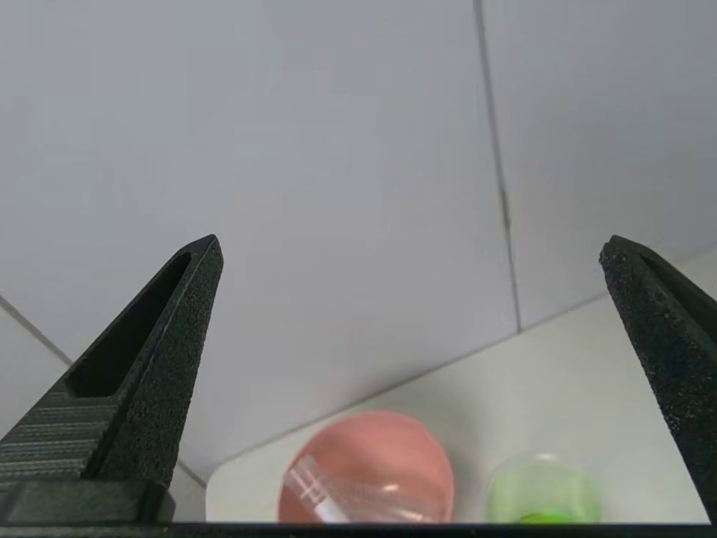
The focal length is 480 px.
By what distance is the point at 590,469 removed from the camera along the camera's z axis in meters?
0.421

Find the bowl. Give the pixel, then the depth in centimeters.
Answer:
[397,456], 44.4 centimeters

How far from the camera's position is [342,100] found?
33.3cm

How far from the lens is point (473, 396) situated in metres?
0.506

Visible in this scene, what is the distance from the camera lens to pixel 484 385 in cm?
51.3

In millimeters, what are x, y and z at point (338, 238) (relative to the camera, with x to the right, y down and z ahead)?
(-16, -25, 401)

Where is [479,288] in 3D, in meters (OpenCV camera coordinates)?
(0.125, 0.020, 0.493)

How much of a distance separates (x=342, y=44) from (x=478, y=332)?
0.344 meters

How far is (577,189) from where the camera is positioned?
17.87 inches

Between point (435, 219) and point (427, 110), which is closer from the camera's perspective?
point (427, 110)

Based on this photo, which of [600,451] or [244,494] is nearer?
[600,451]

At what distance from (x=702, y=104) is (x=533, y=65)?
0.204 meters

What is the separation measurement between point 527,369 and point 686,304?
446 mm

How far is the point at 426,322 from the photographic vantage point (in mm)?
499

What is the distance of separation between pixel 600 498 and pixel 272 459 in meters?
0.322

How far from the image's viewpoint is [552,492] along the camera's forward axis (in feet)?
1.368

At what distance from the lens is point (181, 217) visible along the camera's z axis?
34.7cm

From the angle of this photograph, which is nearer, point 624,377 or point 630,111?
point 630,111
